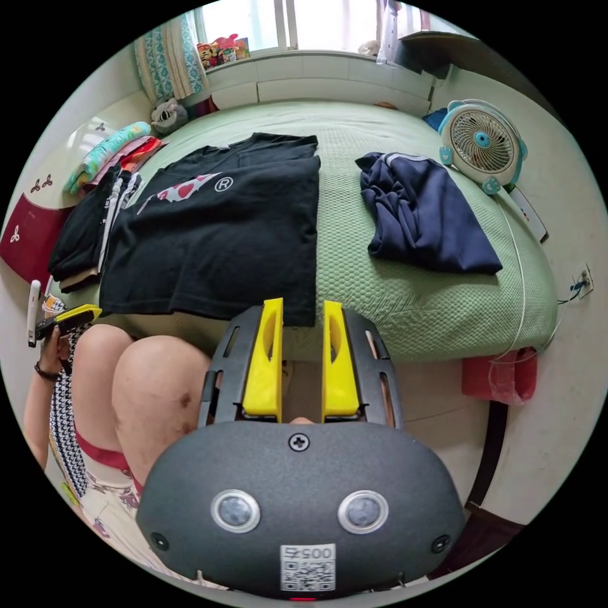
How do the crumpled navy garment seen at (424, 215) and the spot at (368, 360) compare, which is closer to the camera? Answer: Pretty sure it's the spot at (368, 360).
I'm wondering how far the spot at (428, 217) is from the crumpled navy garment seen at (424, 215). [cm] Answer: ~0.9 cm
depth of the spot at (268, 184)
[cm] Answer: That's 24.8 cm.
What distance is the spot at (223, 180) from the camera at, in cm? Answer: It's 26.2 cm away.
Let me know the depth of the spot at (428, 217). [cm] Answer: Depth: 19.5 cm.
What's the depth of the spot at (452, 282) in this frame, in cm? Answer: About 21.0 cm from the camera.
